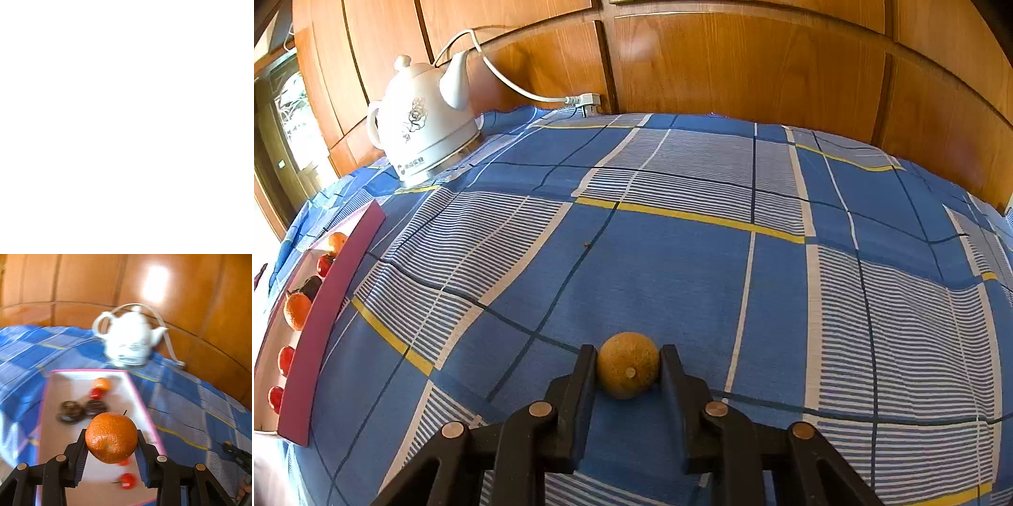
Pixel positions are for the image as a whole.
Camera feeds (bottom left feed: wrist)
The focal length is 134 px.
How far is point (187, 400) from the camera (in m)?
0.351
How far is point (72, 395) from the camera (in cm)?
28.6
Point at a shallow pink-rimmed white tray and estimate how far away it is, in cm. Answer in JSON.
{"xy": [127, 400], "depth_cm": 30.3}
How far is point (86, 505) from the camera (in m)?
0.137
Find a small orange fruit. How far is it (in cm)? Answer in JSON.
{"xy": [102, 383], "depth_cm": 29.2}
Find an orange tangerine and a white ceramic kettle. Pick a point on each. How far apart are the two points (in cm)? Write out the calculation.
Orange tangerine: pixel (111, 437), depth ≈ 9.4 cm
White ceramic kettle: pixel (129, 337), depth ≈ 35.7 cm
Gap in the image plane ≈ 20.9 cm
Depth gap = 35.7 − 9.4 = 26.3 cm
Total distance = √(gap in the image plane² + depth gap²) = √(20.9² + 26.3²) = 33.6 cm
